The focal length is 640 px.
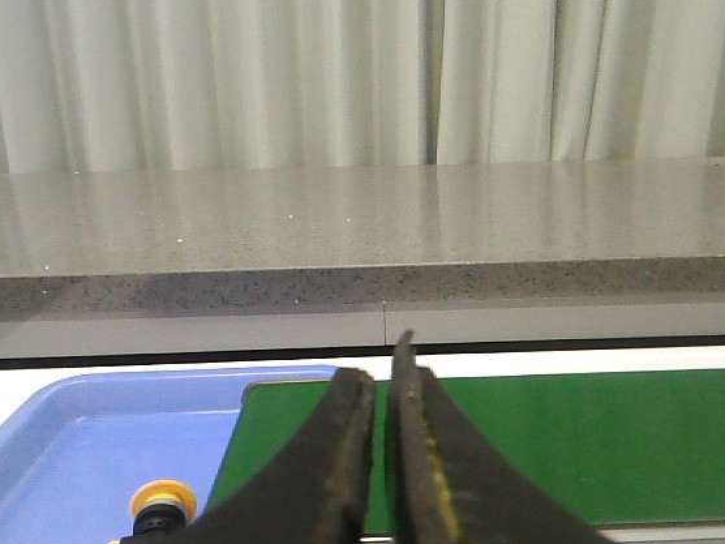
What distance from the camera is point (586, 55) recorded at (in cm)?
109.0

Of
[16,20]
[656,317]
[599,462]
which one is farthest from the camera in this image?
[16,20]

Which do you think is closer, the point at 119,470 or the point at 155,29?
the point at 119,470

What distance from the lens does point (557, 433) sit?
381 mm

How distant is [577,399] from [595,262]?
0.22 meters

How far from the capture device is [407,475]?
0.08m

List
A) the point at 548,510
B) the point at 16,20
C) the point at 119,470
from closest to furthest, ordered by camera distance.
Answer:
the point at 548,510 → the point at 119,470 → the point at 16,20

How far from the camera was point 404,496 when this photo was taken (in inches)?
3.31

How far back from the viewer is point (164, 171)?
1.20 meters

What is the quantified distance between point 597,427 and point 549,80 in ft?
2.87

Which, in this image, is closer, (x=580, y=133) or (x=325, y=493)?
(x=325, y=493)

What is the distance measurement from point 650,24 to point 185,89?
2.703ft

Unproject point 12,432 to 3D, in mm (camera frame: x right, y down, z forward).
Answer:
(-255, 117, 482)

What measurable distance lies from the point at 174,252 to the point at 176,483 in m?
0.33

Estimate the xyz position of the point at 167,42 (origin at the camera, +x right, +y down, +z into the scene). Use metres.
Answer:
(-0.336, -0.396, 1.115)

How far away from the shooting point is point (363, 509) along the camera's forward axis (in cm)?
8.9

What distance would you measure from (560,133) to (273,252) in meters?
0.70

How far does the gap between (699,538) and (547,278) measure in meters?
0.33

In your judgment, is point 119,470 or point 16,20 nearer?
point 119,470

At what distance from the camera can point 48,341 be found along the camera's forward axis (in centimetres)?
64.5

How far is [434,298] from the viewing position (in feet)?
2.04

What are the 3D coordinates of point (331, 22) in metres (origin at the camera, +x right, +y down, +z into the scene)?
(-0.053, -0.430, 1.104)

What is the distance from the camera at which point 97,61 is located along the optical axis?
3.694 feet
